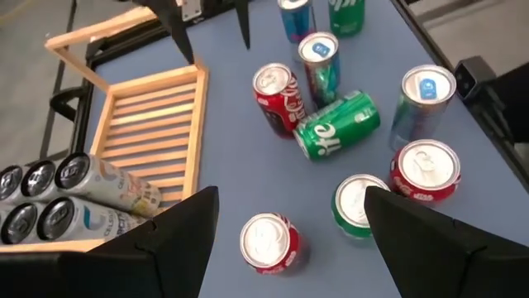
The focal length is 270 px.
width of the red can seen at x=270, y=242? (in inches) 2.5 in
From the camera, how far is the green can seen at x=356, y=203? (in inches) 10.8 in
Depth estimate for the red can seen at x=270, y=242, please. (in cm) 27.9 cm
